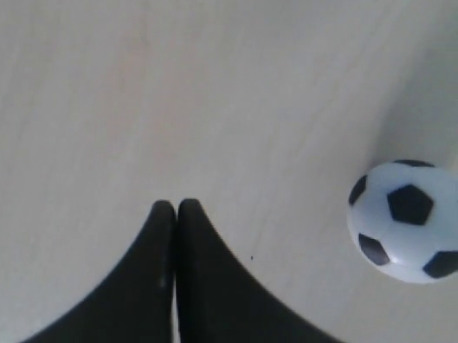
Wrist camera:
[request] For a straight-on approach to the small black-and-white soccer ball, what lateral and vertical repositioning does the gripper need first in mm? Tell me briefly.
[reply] 60 mm right and 8 mm up in the gripper frame.
